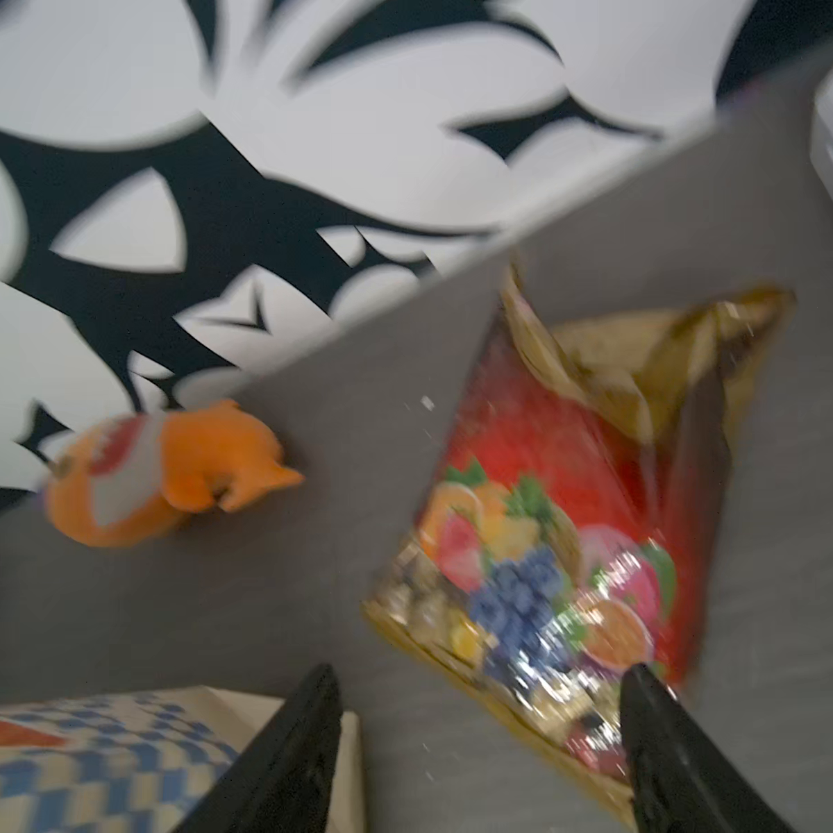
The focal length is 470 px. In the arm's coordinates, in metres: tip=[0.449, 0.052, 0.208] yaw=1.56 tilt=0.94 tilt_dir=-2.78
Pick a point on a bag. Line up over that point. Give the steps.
Bag: pixel (543, 582)
Spot straight below the gripper: (641, 650)
Offset right in the image ~ -0.030 m
Offset up in the image ~ 0.028 m
Image right, in the arm's axes = (cos(yaw), sin(yaw)) = (cos(1.56), sin(1.56)) = (0.011, 1.000)
Image up, in the arm's axes = (-sin(yaw), cos(yaw)) = (-1.000, 0.011)
Move = offset right * image right + offset up * image up = -0.030 * (0.011, 1.000) + 0.028 * (-1.000, 0.011) = (-0.028, -0.030) m
Target = tip + move = (0.449, 0.052) + (-0.028, -0.030) = (0.421, 0.022) m
Length of the move = sqrt((-0.028)**2 + (-0.030)**2) = 0.041 m
Lined up to begin with (within 0.02 m)? 0.041 >= 0.02, so no
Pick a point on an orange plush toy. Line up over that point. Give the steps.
Orange plush toy: pixel (145, 470)
Spot straight below the gripper: (641, 650)
Offset right in the image ~ -0.348 m
Offset up in the image ~ 0.112 m
Image right, in the arm's axes = (cos(yaw), sin(yaw)) = (cos(1.56), sin(1.56)) = (0.011, 1.000)
Image up, in the arm's axes = (-sin(yaw), cos(yaw)) = (-1.000, 0.011)
Move = offset right * image right + offset up * image up = -0.348 * (0.011, 1.000) + 0.112 * (-1.000, 0.011) = (-0.116, -0.347) m
Target = tip + move = (0.449, 0.052) + (-0.116, -0.347) = (0.333, -0.295) m
Length of the move = sqrt((-0.116)**2 + (-0.347)**2) = 0.366 m
Lined up to begin with (within 0.02 m)? 0.366 >= 0.02, so no
